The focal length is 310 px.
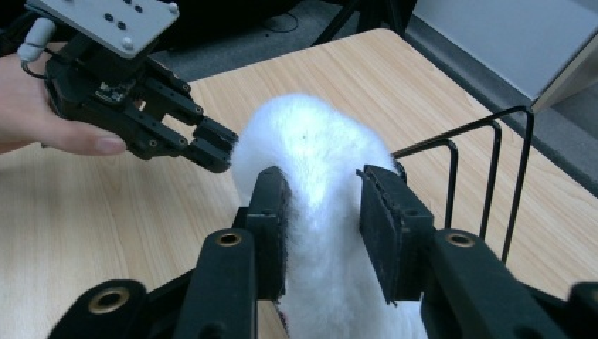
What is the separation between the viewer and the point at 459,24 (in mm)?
1367

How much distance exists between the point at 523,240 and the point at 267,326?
27.2cm

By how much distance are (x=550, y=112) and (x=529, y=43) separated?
1.083 ft

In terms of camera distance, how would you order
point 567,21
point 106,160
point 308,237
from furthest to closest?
1. point 567,21
2. point 106,160
3. point 308,237

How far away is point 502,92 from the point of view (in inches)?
51.61

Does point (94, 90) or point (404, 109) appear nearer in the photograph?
point (94, 90)

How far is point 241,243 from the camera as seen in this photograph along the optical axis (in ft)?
0.22

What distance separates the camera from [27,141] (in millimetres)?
223

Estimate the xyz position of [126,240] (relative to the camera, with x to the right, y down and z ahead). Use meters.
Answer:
(-0.167, 0.069, 0.297)

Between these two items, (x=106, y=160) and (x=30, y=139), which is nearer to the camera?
(x=30, y=139)

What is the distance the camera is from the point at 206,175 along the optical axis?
0.35m

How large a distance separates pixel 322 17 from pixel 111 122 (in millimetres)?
1718

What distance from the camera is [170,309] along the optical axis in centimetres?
6.3

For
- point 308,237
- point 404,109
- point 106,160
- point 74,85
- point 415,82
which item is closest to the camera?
point 308,237

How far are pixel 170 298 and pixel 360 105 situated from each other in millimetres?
390

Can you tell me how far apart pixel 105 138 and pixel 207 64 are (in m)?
1.33

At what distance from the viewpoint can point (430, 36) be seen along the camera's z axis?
1.51m

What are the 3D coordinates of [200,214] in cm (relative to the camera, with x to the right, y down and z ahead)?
(-10.2, 4.7, 31.8)

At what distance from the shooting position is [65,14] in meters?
0.15

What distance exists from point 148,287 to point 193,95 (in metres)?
0.25

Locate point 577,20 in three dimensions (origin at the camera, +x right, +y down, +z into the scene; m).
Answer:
(0.918, -0.491, 1.014)

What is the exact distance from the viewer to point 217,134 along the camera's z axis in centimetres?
25.9

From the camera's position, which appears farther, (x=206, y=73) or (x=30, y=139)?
(x=206, y=73)
